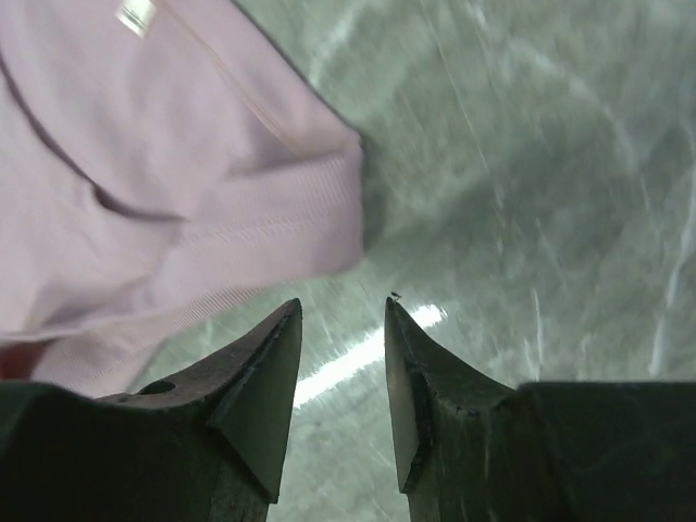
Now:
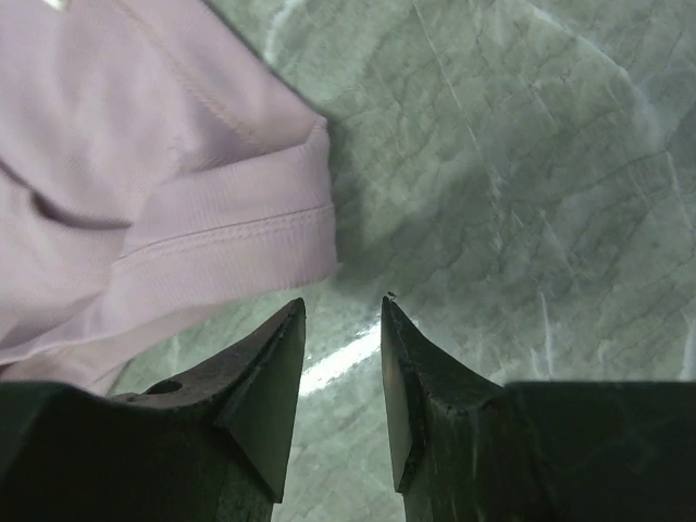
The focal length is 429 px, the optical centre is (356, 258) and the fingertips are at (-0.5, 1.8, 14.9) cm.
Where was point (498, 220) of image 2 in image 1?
[500, 227]
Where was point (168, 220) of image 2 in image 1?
[214, 214]
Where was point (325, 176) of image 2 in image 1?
[355, 182]
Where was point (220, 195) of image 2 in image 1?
[262, 194]
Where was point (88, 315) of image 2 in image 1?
[138, 295]
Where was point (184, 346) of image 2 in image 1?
[216, 328]
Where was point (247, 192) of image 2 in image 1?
[287, 193]
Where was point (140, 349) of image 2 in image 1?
[178, 329]
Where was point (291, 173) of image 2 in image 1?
[326, 178]
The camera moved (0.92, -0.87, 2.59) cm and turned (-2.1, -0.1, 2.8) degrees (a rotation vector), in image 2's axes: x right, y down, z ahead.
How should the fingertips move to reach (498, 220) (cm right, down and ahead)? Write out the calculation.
Same point in image 1: (500, 227)
Lens distortion: small
Corrected for the turn = (500, 227) rotated by (2.1, 0.1, -2.8) degrees = (499, 204)
Disparity in y = 204 - 220 = -16 px
Pixels from centre = 204 - 258 = -54 px
Depth = (focal length * move down - pixels from centre * move ahead) / disparity = (429 * (-0.87) - (-54) * 2.59) / (-16) = (-373.23 - (-139.86)) / (-16) = -233.37 / (-16) = 14.6 cm
Right of the camera = (x - centre x) * depth / focal length = (498 - 356) * 14.6 / 429 = 4.8 cm
Down from the camera = (y - centre y) * depth / focal length = (220 - 258) * 14.6 / 429 = -1.3 cm
Offset = (right, down, depth) - fingertips = (4.8, -1.3, 14.6) - (-0.5, 1.8, 14.9) = (5.3, -3.1, -0.3) cm
Would closing now pinch that exact spot? no
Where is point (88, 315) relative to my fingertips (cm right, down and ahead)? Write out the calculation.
Same point in image 1: (138, 295)
Lens distortion: small
Corrected for the turn = (138, 295) rotated by (2.1, 0.1, -2.8) degrees = (141, 290)
Disparity in x = 141 - 88 = 53 px
Pixels from centre = 141 - 356 = -215 px
Depth = (focal length * move right - pixels from centre * move ahead) / disparity = (429 * 0.92 - (-215) * 2.59) / 53 = (394.68 - (-556.85)) / 53 = 951.53 / 53 = 18.0 cm
Right of the camera: about -11.4 cm
Down from the camera: about 2.4 cm
Offset = (right, down, depth) - fingertips = (-11.4, 2.4, 18.0) - (-0.5, 1.8, 14.9) = (-10.9, 0.6, 3.1) cm
Would closing now pinch that exact spot? no
